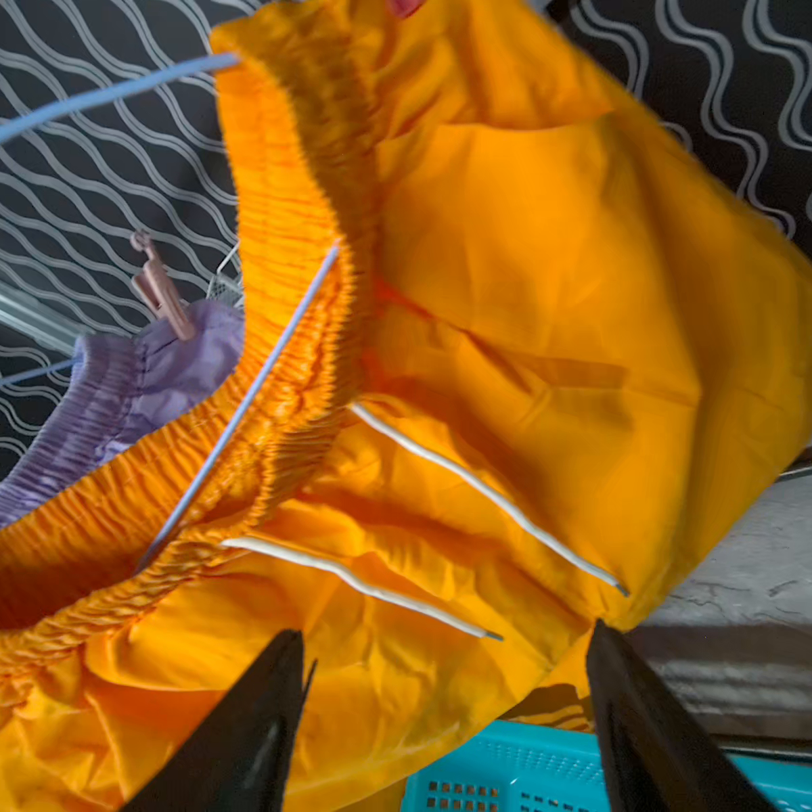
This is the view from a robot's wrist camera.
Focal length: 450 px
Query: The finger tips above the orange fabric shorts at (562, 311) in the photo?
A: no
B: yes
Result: A
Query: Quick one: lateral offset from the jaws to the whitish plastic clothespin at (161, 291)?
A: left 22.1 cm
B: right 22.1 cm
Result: A
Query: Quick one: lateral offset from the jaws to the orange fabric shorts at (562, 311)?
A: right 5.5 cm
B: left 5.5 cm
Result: A
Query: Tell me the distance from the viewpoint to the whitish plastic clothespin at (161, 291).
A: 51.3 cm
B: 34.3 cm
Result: B
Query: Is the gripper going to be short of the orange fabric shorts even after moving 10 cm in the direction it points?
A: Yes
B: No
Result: A
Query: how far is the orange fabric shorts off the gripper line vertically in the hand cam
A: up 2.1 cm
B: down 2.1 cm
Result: A
